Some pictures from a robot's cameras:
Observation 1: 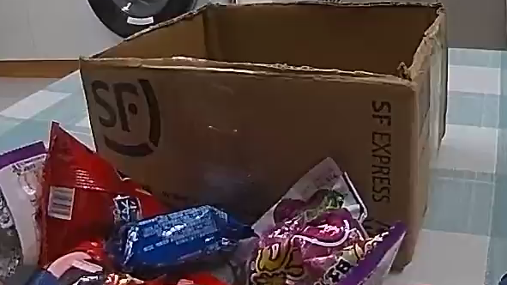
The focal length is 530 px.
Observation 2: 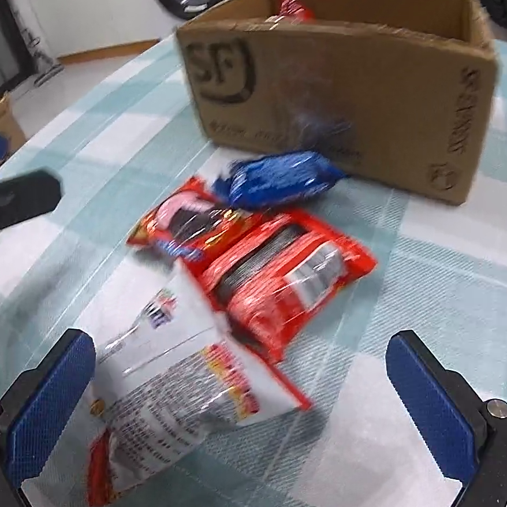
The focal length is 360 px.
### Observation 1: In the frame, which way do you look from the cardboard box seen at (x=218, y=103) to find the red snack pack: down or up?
down

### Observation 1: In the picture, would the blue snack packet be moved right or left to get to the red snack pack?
left

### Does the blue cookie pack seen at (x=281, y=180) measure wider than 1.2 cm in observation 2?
yes

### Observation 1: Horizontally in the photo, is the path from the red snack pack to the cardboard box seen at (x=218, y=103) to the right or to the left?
right

